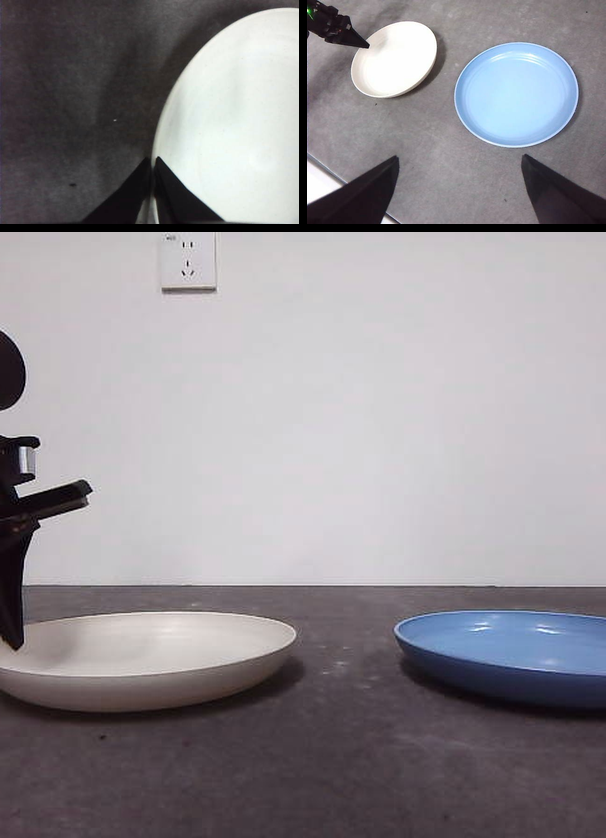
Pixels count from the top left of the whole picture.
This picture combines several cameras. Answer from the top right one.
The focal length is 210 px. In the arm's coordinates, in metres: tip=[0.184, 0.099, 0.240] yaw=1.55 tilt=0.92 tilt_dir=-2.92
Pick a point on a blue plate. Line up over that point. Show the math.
Blue plate: at (517, 93)
Spot straight below the gripper: (503, 202)
Error right in the image ≈ 0.040 m
Error up in the image ≈ 0.176 m
Image right, in the arm's axes = (cos(yaw), sin(yaw)) = (cos(1.55), sin(1.55)) = (0.021, 1.000)
Image up, in the arm's axes = (-sin(yaw), cos(yaw)) = (-1.000, 0.021)
Move = error right × image right + error up × image up = 0.040 × (0.021, 1.000) + 0.176 × (-1.000, 0.021) = (-0.175, 0.044) m
Goal = tip + move = (0.184, 0.099) + (-0.175, 0.044) = (0.009, 0.143) m
Distance to move = √((-0.175)² + 0.044²) = 0.180 m
Lined up already (within 0.02 m)? 0.180 ≥ 0.02, so no
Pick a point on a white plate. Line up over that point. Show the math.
White plate: at (395, 58)
Spot straight below the gripper: (503, 202)
Error right in the image ≈ -0.209 m
Error up in the image ≈ 0.297 m
Image right, in the arm's axes = (cos(yaw), sin(yaw)) = (cos(1.55), sin(1.55)) = (0.021, 1.000)
Image up, in the arm's axes = (-sin(yaw), cos(yaw)) = (-1.000, 0.021)
Move = error right × image right + error up × image up = -0.209 × (0.021, 1.000) + 0.297 × (-1.000, 0.021) = (-0.301, -0.203) m
Goal = tip + move = (0.184, 0.099) + (-0.301, -0.203) = (-0.117, -0.104) m
Distance to move = √((-0.301)² + (-0.203)²) = 0.363 m
Lined up already (within 0.02 m)? 0.363 ≥ 0.02, so no
